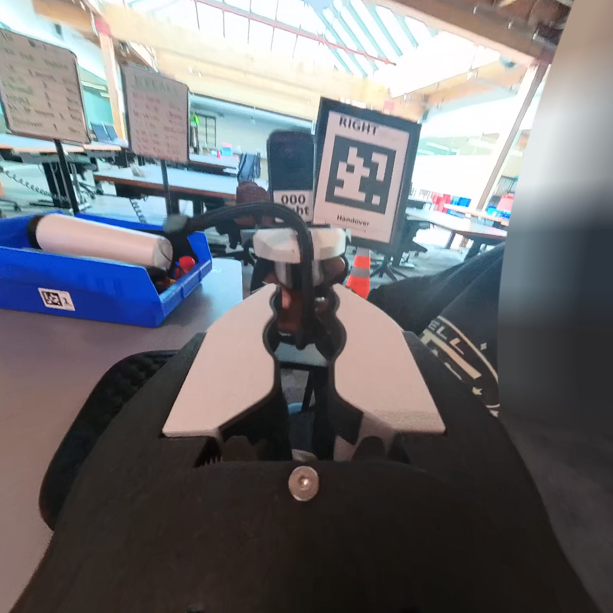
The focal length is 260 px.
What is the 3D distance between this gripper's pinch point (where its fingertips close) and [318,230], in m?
0.035

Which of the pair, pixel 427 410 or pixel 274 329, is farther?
pixel 274 329

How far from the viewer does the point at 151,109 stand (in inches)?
44.56

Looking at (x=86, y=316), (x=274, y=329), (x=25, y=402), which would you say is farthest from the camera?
(x=86, y=316)

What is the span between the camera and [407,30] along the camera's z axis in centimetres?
428.1

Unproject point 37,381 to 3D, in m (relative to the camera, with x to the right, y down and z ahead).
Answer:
(-0.292, 0.081, 0.279)

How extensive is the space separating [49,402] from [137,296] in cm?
14.7

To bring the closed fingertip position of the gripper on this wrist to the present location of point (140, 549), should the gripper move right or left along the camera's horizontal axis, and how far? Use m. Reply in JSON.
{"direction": "left", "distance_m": 0.026}

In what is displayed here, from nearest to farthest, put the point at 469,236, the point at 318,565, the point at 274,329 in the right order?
1. the point at 318,565
2. the point at 274,329
3. the point at 469,236

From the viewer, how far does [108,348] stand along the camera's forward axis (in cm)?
33.7

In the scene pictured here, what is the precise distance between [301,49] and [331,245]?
6.790 meters

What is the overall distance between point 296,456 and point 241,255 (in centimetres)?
225.6

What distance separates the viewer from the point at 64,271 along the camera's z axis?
33.5 centimetres

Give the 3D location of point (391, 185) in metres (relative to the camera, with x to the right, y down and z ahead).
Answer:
(0.203, -0.290, 0.615)

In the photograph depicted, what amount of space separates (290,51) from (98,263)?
6639 mm

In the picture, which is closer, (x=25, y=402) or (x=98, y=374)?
(x=25, y=402)

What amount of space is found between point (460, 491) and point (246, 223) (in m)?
2.171

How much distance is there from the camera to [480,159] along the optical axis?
466.2cm

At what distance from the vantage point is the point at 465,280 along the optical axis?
31.2 centimetres

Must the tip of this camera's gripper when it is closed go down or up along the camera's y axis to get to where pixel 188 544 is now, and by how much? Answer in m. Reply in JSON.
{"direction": "down", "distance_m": 0.049}

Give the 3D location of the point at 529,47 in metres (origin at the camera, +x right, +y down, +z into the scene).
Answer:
(3.040, -3.542, 3.511)

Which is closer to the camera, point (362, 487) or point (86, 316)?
point (362, 487)

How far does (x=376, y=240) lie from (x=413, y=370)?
0.594 meters

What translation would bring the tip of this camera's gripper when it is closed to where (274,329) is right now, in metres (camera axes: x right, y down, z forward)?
(-0.012, 0.018, -0.045)

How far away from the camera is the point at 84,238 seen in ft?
1.378

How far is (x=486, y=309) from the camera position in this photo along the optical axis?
10.37 inches

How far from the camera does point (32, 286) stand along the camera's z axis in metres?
0.350
